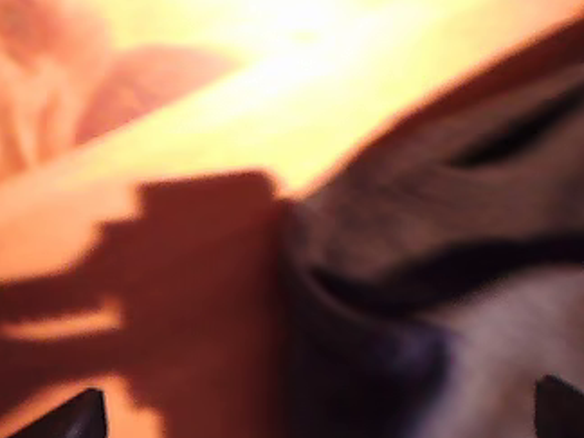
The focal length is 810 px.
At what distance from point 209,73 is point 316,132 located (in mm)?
24

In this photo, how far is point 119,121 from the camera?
0.483 ft

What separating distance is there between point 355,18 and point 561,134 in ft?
0.166

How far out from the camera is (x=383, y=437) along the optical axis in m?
0.176

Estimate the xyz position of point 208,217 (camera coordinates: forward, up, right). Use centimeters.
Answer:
(15.8, 0.0, -1.6)

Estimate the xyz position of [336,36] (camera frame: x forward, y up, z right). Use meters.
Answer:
(0.155, 0.034, 0.008)

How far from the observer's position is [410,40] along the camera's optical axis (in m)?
0.160

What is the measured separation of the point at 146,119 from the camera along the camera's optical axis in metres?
0.149

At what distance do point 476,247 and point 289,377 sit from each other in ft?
0.158

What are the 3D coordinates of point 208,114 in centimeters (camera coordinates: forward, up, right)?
(15.2, 1.9, -1.6)

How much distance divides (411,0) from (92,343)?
9.1 cm

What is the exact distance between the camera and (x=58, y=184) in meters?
0.147

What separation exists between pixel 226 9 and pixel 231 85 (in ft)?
0.044

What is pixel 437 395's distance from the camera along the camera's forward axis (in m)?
0.175

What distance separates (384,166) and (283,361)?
0.046 metres

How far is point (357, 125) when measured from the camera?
0.162m

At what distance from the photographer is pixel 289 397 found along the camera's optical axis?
0.575 ft

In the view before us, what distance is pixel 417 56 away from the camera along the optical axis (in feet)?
0.531
